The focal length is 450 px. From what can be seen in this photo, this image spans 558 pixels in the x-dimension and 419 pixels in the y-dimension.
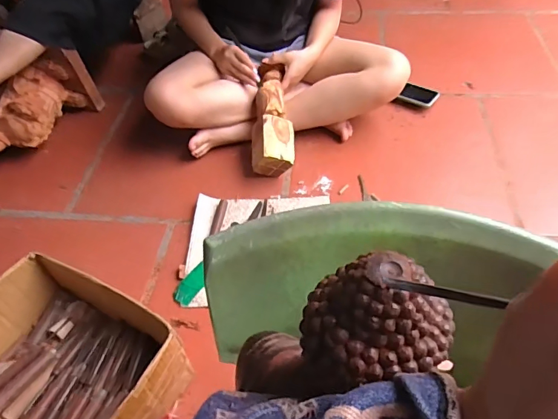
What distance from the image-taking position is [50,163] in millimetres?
1101

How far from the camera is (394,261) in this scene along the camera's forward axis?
15.0 centimetres

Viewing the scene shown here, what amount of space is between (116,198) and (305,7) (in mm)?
673

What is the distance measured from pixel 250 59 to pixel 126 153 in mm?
391

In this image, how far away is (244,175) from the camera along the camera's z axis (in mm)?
1061

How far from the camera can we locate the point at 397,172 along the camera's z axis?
41.06 inches

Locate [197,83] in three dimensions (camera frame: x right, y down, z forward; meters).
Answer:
(-0.181, -0.281, 0.994)

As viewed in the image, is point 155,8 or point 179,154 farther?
point 155,8

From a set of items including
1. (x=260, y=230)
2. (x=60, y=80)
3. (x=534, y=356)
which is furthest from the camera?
(x=60, y=80)

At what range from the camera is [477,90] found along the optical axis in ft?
3.968

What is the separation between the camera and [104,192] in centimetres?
104.8

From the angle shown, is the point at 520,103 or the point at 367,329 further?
the point at 520,103

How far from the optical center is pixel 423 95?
1.168 meters

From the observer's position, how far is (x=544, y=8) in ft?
4.855

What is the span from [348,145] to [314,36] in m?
0.306

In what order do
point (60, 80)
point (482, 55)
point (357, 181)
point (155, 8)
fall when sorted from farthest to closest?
point (155, 8) > point (482, 55) > point (60, 80) > point (357, 181)

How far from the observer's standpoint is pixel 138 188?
1052mm

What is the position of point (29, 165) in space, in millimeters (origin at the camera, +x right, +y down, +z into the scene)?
(-615, -108, 1101)

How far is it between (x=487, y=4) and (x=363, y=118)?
0.777 metres

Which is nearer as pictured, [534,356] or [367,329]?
[534,356]

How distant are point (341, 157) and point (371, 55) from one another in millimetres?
247

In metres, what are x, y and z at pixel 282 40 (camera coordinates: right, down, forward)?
(0.010, -0.447, 1.180)

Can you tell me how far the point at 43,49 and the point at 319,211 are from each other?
3.309ft
